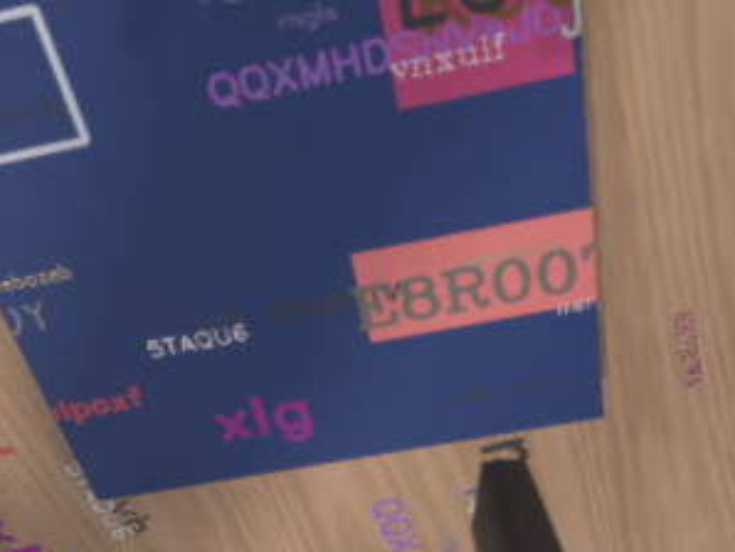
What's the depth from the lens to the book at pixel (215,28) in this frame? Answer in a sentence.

The range from the camera to the book at pixel (215,28) is 17.0 centimeters.

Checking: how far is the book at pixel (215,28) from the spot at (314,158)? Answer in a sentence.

Measured in 3D, the distance from the book at pixel (215,28) to the spot at (314,158) is 3.6 centimeters.

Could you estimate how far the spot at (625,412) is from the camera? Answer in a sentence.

In this image, the depth of the spot at (625,412) is roughly 24.9 centimeters.

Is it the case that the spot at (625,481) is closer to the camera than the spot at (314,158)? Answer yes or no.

no

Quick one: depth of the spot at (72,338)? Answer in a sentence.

Judging by eye, the spot at (72,338) is 20.9 centimeters from the camera.

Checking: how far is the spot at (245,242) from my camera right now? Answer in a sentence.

Measured from the camera, the spot at (245,242) is 19.7 centimeters away.

